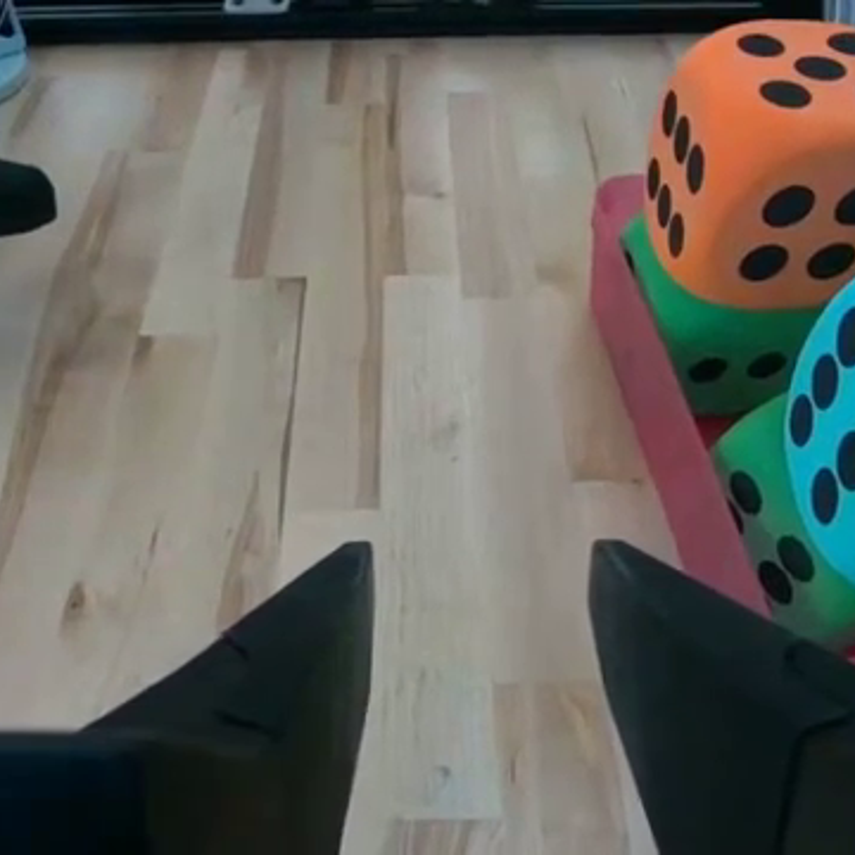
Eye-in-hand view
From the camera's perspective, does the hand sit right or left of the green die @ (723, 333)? left
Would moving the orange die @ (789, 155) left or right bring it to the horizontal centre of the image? left
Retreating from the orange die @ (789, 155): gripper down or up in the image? down
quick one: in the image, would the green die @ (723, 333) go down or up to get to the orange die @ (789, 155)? up
